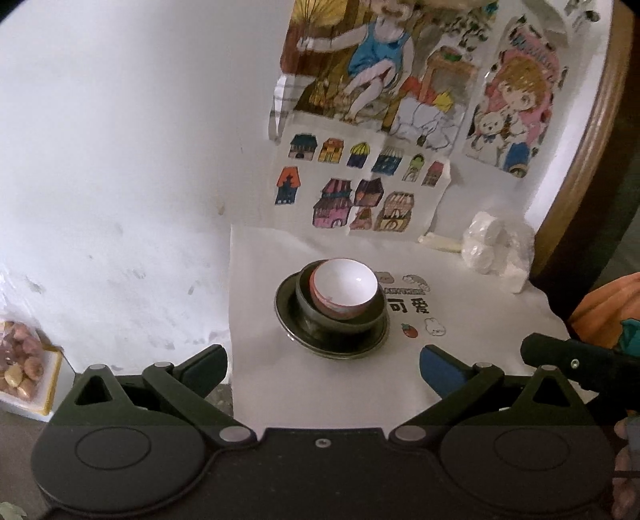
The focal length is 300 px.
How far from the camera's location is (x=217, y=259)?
627 millimetres

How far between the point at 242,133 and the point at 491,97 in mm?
526

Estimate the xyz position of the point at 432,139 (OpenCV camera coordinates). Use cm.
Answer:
(22.4, -28.0, 54.2)

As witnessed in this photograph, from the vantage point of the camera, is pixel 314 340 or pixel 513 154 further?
pixel 513 154

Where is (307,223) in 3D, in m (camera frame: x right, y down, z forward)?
(-0.032, -0.109, 0.618)

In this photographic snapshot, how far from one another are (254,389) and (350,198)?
0.421 m

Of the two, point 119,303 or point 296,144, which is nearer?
point 296,144

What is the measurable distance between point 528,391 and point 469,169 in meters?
0.669

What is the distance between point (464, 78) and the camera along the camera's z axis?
0.456 m

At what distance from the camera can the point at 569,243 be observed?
63.6cm

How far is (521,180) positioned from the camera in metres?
0.655

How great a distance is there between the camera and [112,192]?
0.461 metres

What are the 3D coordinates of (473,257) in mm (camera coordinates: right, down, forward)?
(359, -42, 652)

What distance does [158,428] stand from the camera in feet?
0.179

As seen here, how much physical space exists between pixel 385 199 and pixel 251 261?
31.2 cm

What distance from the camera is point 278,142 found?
0.490 meters

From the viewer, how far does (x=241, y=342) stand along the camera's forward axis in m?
0.378

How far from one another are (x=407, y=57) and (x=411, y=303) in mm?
457

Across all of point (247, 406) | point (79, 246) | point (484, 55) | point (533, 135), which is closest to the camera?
point (247, 406)

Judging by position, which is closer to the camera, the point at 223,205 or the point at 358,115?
the point at 358,115

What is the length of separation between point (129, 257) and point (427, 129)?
69.0cm

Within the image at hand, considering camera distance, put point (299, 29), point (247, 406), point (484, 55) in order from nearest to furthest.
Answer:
point (247, 406) → point (299, 29) → point (484, 55)

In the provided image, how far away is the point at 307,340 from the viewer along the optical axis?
373mm
